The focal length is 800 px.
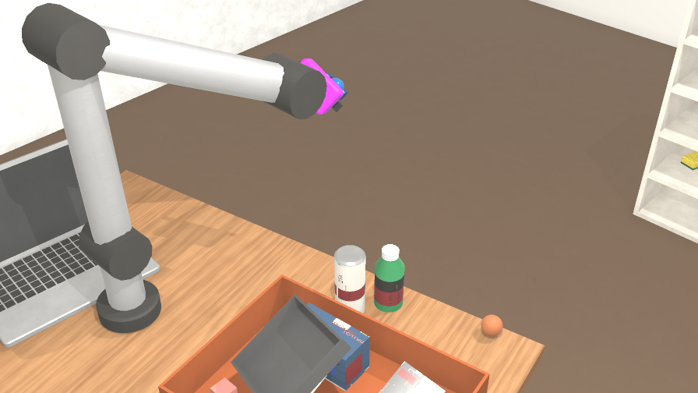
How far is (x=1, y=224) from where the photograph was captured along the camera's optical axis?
148.7 cm

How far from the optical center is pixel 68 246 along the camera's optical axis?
5.086 ft

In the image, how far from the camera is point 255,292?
4.806 ft

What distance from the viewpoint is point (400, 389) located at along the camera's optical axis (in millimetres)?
1176

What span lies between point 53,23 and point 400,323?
0.744m

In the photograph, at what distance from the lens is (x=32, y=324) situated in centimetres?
138.3

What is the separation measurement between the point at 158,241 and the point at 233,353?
354 millimetres

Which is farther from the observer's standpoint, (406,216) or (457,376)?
(406,216)

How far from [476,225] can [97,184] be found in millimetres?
1855

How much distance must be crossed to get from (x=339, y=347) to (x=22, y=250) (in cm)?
74.1

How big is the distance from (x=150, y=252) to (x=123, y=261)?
0.173 ft

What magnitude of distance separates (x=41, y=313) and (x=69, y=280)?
0.296 ft

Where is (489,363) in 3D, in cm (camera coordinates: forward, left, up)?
(132.7, -23.4, -27.8)

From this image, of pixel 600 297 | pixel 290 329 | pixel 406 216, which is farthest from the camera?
pixel 406 216

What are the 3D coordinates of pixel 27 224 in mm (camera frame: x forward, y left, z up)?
(1519, 611, -54)

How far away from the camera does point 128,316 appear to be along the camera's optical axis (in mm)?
1366

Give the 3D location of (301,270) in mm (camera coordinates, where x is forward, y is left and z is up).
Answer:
(1515, 89, -140)

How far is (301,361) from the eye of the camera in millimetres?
1169

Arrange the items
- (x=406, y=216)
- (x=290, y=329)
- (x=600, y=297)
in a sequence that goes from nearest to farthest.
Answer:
(x=290, y=329) → (x=600, y=297) → (x=406, y=216)

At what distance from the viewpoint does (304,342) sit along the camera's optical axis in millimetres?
1196

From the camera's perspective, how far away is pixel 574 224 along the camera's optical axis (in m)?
2.875

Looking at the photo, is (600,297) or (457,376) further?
(600,297)
